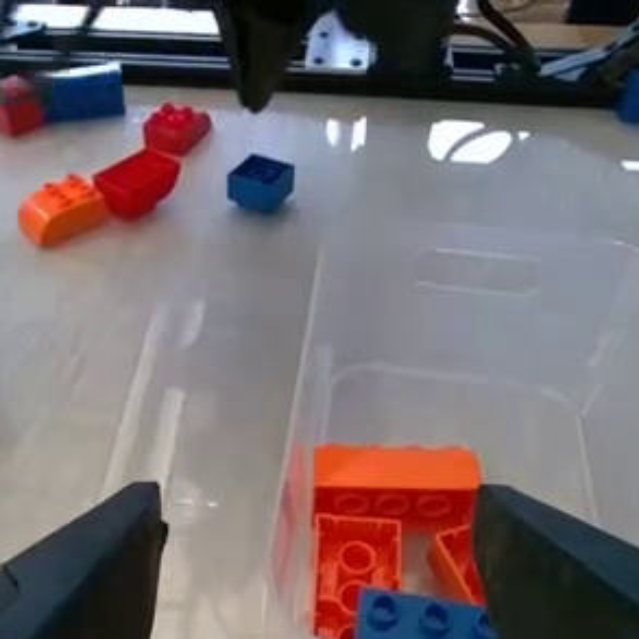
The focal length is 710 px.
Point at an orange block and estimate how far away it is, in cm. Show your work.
Position in the image: (64, 210)
Endpoints: (20, 228), (98, 193)
Span in the image = √((98 − 20)² + (228 − 193)²) = 85 px
Actual span ≈ 5.2 cm
Distance from the camera = focal length × actual span ÷ span in the image = 710 × 5.2 ÷ 85 = 43.4 cm
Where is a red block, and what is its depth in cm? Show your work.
Position in the image: (136, 182)
Endpoints: (106, 202), (178, 161)
Span in the image = √((178 − 106)² + (202 − 161)²) = 83 px
Actual span ≈ 5.4 cm
Distance from the camera = focal length × actual span ÷ span in the image = 710 × 5.4 ÷ 83 = 46.2 cm
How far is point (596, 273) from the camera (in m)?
0.300
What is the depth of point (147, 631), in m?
0.096
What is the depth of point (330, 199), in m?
0.464
